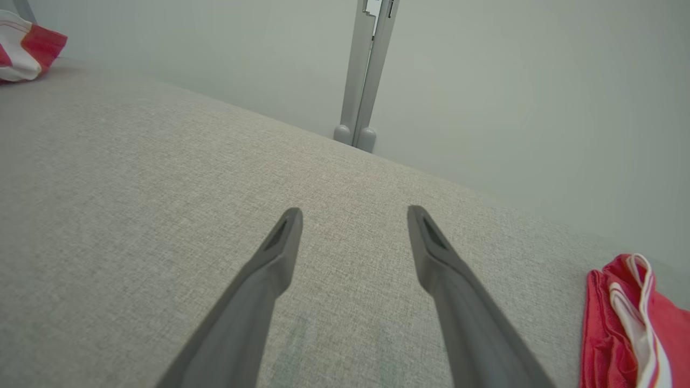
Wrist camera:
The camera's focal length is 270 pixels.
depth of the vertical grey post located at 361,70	53.6 centimetres
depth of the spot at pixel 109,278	15.1 centimetres
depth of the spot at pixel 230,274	16.5 centimetres
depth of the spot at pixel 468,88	49.9 centimetres
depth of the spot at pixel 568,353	16.1 centimetres
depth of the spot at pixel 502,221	24.7 centimetres
